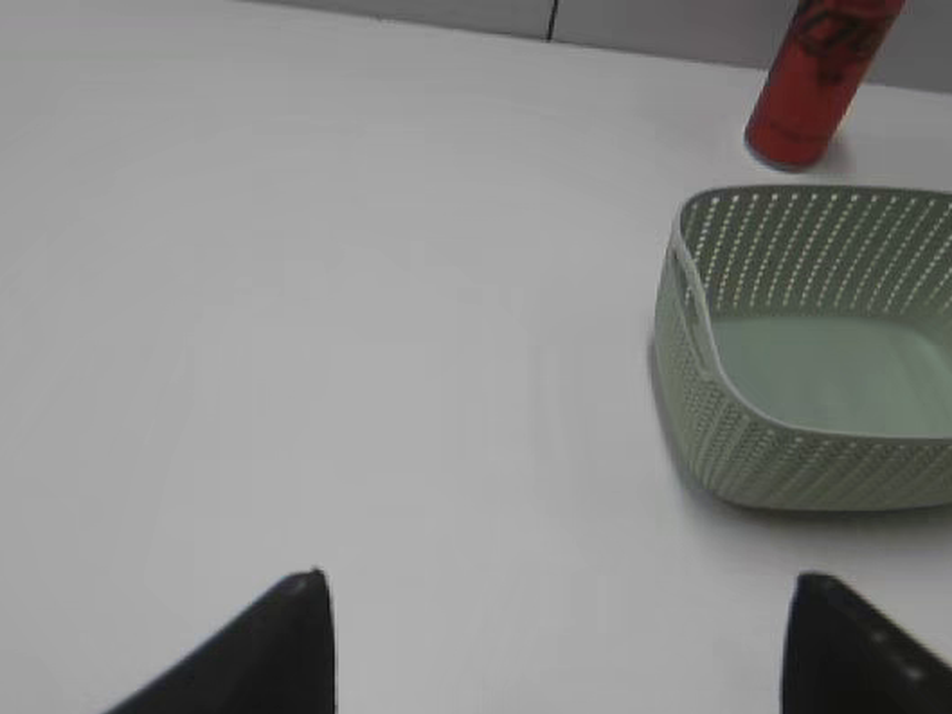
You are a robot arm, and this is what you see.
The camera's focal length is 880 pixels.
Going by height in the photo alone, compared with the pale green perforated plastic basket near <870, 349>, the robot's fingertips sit lower.
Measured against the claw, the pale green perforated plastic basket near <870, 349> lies right.
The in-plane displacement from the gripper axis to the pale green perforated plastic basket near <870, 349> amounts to 18 cm right and 8 cm down.
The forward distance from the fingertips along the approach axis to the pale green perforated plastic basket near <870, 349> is 39 cm.
